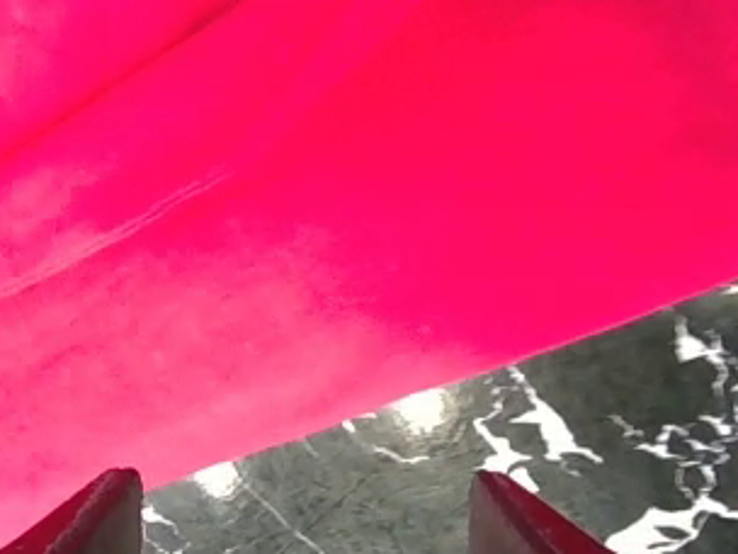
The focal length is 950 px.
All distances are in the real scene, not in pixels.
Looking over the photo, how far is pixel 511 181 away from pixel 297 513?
4.52 inches

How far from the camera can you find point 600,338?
0.674ft

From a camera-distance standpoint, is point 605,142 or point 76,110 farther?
point 76,110

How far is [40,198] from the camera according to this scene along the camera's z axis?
196mm

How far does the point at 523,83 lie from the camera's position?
0.169m

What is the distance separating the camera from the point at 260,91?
0.593ft

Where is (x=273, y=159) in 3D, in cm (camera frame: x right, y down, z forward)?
(-1.9, -2.2, 18.6)

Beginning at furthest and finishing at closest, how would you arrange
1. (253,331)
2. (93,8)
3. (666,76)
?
(253,331)
(93,8)
(666,76)

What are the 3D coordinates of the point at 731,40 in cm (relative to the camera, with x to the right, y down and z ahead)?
(5.8, -3.8, 15.9)

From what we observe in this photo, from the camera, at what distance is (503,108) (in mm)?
172

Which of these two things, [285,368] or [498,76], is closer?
[498,76]

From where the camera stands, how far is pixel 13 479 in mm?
242

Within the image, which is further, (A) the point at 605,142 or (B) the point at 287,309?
(B) the point at 287,309

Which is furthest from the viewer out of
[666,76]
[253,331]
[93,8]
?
[253,331]

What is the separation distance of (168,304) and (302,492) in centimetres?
6.6

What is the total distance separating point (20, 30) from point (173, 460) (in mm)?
105

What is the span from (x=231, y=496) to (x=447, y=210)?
109 millimetres

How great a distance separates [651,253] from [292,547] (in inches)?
5.16

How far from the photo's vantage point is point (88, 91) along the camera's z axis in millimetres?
192

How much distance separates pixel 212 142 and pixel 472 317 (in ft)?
0.203

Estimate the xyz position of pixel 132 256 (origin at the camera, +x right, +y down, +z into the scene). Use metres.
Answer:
(-0.051, -0.004, 0.204)

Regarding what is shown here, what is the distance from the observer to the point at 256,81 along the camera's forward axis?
0.180 metres

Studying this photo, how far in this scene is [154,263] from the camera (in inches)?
8.01
